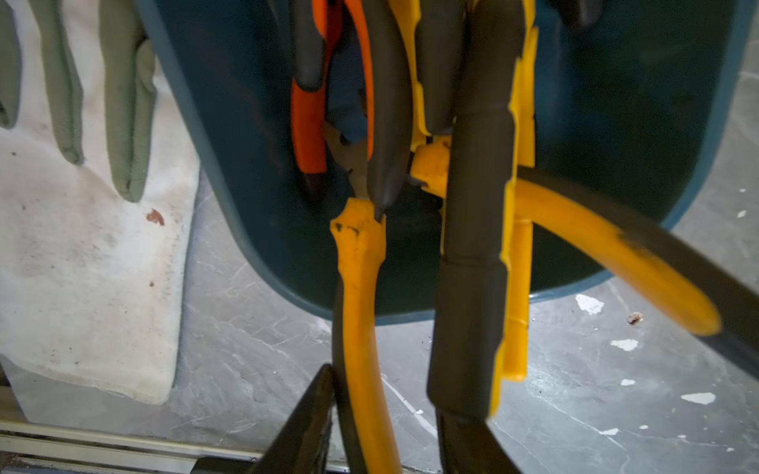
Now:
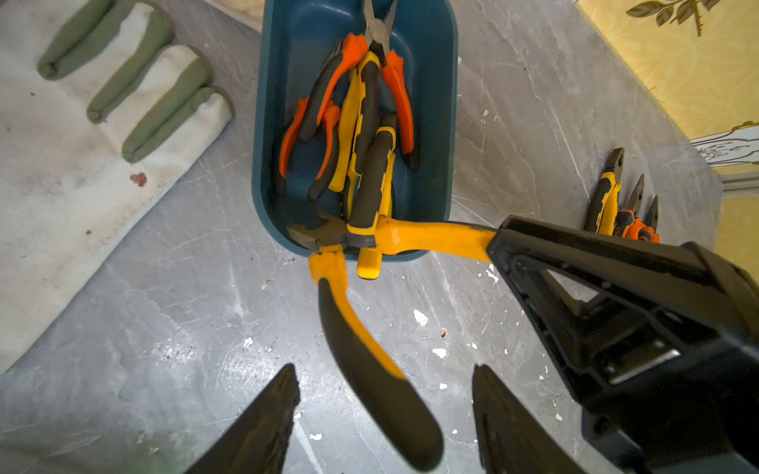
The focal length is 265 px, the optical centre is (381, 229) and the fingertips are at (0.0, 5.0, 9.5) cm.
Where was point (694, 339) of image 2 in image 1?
out of view
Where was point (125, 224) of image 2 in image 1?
[174, 271]
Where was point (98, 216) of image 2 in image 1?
[150, 266]
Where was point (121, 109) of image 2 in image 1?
[86, 135]
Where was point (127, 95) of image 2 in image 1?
[80, 110]
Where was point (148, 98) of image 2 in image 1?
[96, 106]
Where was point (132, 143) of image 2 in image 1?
[119, 181]
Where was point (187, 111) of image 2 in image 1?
[146, 102]
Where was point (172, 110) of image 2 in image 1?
[128, 110]
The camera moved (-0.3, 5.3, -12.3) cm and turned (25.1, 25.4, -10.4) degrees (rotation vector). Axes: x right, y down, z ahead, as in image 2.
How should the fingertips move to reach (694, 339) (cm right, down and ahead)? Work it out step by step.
Match in image 1: out of view, so can't triangulate
Depth ~ 7.7 cm
Right of the camera ~ 9.1 cm
Down from the camera ~ 3.0 cm
Offset = (right, down, depth) - fingertips = (9.1, 3.0, 7.7) - (0.0, 5.0, 9.5) = (9.1, -2.0, -1.8) cm
Between the fingers? no
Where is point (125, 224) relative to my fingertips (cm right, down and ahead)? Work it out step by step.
Match in image 1: (174, 271)
Lens distortion: small
With the camera's turn undone = (174, 271) rotated by (-25.1, -25.4, 10.4) degrees = (-302, 409)
Parallax in x = -302 - 125 = -427 px
Pixels from centre = -302 - 381 = -683 px
Depth = (focal length * move right - pixels from centre * move ahead) / parallax = (265 * (-0.3) - (-683) * (-12.3)) / (-427) = (-79.5 - 8400.9) / (-427) = -8480.4 / (-427) = 19.9 cm
Right of the camera = (x - centre x) * depth / focal length = (125 - 381) * 19.9 / 265 = -19.2 cm
Down from the camera = (y - centre y) * depth / focal length = (224 - 229) * 19.9 / 265 = -0.4 cm
Offset = (right, down, depth) - fingertips = (-19.2, -0.4, 19.9) - (0.0, 5.0, 9.5) = (-19.2, -5.4, 10.4) cm
Between the fingers? no
